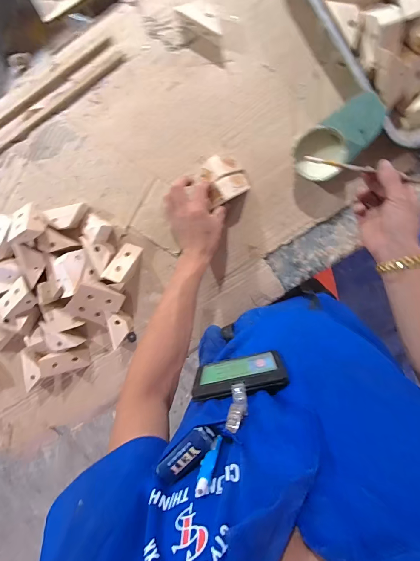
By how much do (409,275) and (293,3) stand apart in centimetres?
47.7

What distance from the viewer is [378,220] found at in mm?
393

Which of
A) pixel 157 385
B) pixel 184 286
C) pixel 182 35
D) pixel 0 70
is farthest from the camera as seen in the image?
pixel 0 70

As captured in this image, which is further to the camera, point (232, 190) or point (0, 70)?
point (0, 70)

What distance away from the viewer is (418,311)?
37.2 centimetres

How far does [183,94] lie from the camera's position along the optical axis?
1.688ft

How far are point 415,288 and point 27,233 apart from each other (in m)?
0.570

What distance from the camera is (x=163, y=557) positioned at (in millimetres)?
204

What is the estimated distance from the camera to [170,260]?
1.805ft

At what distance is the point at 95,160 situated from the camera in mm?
538

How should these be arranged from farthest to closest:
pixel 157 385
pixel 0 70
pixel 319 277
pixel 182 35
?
pixel 319 277 → pixel 0 70 → pixel 182 35 → pixel 157 385

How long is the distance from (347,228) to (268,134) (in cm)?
21.5

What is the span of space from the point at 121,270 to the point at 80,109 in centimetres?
29.8

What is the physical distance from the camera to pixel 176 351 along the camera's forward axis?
16.84 inches

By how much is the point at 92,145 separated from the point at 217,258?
0.993 ft

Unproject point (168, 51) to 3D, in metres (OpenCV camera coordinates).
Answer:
(-0.071, -0.394, 0.506)

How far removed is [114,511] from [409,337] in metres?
0.376

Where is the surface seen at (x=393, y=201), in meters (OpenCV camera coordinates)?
(0.235, -0.102, 0.376)

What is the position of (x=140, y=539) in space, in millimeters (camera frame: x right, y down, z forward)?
(-49, 181, 219)

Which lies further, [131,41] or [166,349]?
[131,41]

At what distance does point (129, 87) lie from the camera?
524 mm

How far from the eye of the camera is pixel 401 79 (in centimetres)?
44.7

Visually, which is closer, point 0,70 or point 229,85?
point 229,85
